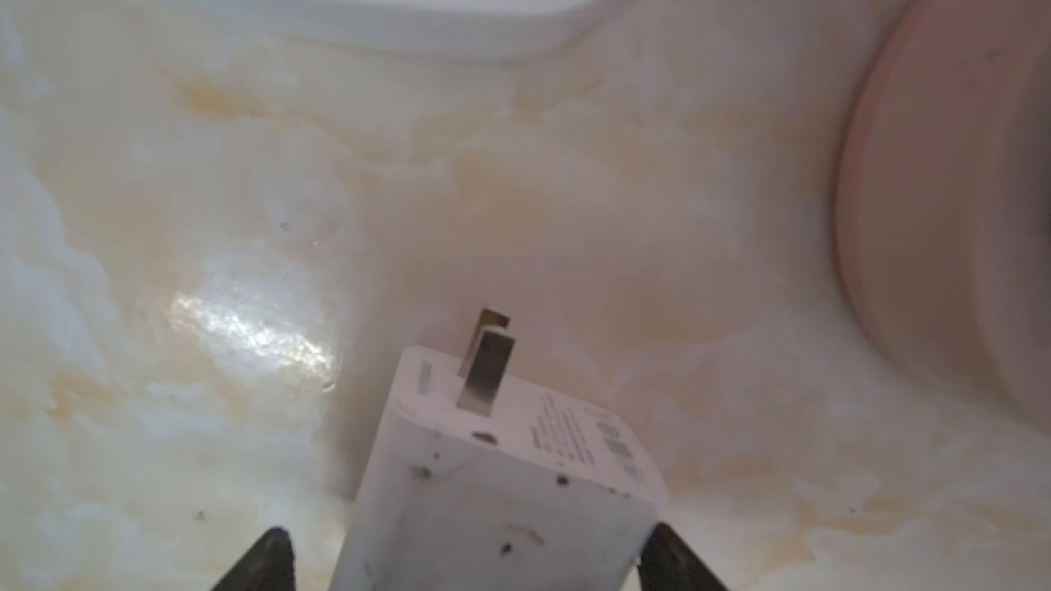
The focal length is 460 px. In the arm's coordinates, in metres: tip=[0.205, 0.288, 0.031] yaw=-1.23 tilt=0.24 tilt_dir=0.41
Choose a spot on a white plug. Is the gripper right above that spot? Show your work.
White plug: pixel (509, 504)
Where the gripper would land: (462, 556)
Offset right in the picture ~ 0.009 m
Offset up in the picture ~ 0.019 m
Picture right, in the arm's axes = (cos(yaw), sin(yaw)) = (cos(-1.23), sin(-1.23)) = (0.334, -0.942)
Picture up, in the arm's axes = (-sin(yaw), cos(yaw)) = (0.942, 0.334)
Move = offset right * picture right + offset up * picture up = 0.009 * (0.334, -0.942) + 0.019 * (0.942, 0.334) = (0.021, -0.002) m
New position = tip + move = (0.205, 0.288) + (0.021, -0.002) = (0.226, 0.286) m
Length of the move = sqrt(0.021**2 + (-0.002)**2) = 0.021 m
Lined up (within 0.02 m)? 0.021 >= 0.02, so no
